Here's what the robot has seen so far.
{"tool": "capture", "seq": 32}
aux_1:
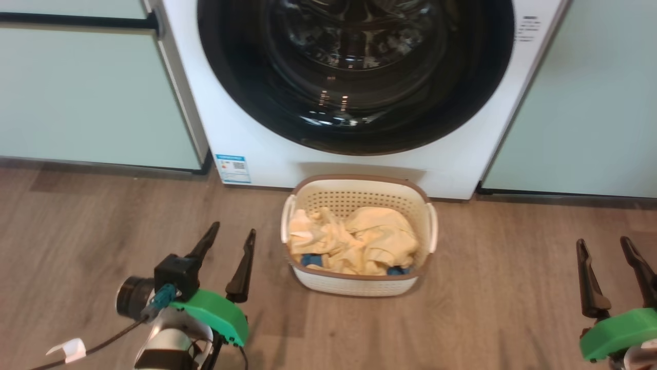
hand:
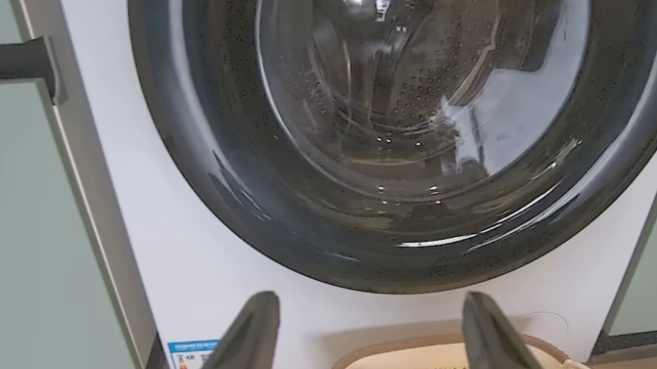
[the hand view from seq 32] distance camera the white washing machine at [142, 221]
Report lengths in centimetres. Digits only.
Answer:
50.7
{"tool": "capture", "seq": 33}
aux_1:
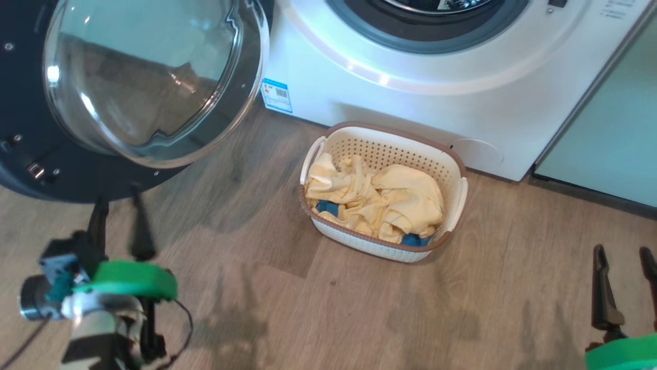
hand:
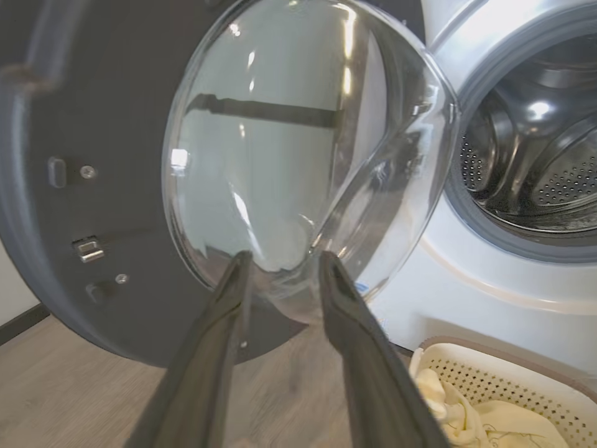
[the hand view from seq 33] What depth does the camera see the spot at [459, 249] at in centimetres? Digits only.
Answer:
52.6
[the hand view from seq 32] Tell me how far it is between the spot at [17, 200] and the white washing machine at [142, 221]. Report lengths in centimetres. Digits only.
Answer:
11.3
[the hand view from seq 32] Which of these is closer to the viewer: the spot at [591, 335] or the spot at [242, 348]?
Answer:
spot at [242, 348]
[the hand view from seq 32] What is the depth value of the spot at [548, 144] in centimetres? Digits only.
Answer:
47.2
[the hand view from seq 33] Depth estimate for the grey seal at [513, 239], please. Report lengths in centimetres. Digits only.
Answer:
47.9
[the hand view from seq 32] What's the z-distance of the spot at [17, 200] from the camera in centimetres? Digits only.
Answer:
48.5
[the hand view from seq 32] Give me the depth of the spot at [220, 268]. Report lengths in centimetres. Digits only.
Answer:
54.0
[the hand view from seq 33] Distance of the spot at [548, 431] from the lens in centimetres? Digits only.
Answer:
46.8
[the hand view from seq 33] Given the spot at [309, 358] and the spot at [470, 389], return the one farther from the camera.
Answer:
spot at [309, 358]
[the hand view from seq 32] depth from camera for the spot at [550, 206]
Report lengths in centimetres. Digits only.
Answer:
48.2
